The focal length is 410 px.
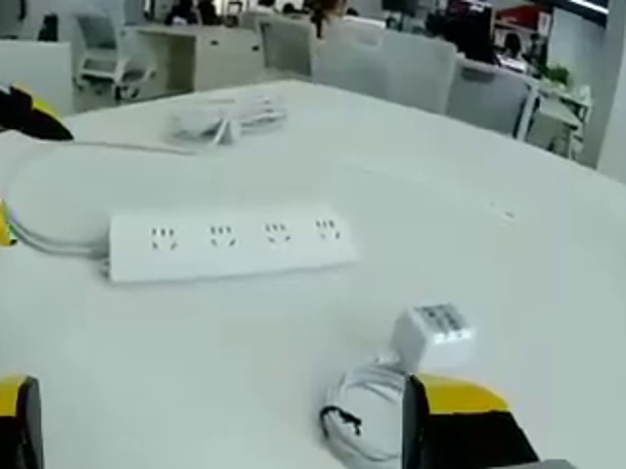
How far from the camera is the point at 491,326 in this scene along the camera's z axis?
31.2cm

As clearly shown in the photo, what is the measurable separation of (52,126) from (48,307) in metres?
0.141

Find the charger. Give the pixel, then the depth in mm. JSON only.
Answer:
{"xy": [438, 332], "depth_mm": 244}

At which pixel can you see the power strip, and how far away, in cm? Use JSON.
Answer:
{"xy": [226, 240], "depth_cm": 31.7}

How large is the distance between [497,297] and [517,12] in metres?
5.285

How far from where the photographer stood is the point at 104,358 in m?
0.220

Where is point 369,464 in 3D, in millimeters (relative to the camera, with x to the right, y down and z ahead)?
(36, 120, 194)

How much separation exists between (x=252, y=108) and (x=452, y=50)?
2.645 feet

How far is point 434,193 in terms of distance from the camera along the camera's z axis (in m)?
0.545

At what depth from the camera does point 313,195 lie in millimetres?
478

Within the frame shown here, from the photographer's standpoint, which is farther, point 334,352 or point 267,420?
point 334,352

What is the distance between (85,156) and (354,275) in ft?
1.271

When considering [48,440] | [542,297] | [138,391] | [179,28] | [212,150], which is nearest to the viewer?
[48,440]

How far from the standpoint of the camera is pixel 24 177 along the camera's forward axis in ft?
1.323

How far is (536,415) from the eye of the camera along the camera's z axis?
23.3cm

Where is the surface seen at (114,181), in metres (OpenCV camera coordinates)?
(-0.225, -0.060, 0.432)

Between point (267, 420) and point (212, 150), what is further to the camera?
point (212, 150)

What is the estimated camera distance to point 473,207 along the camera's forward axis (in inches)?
20.64

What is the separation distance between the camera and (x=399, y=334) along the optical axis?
26.3 centimetres
